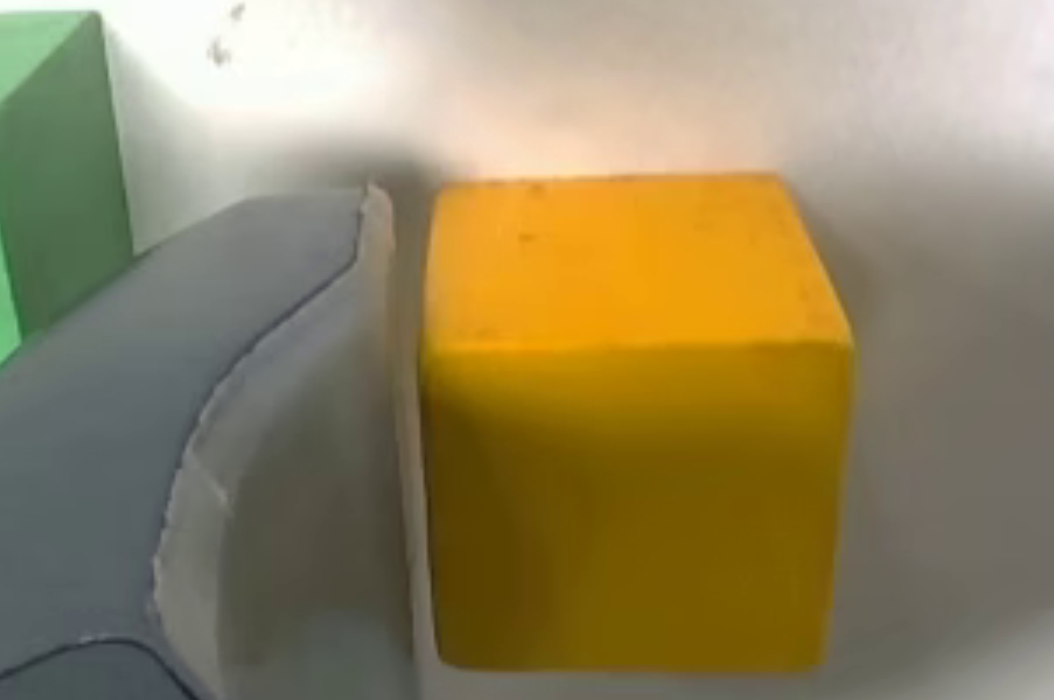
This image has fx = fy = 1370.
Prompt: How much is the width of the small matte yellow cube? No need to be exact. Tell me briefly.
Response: Maybe 4 centimeters.

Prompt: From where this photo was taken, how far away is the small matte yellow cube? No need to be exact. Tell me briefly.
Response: Looks like 12 centimeters.

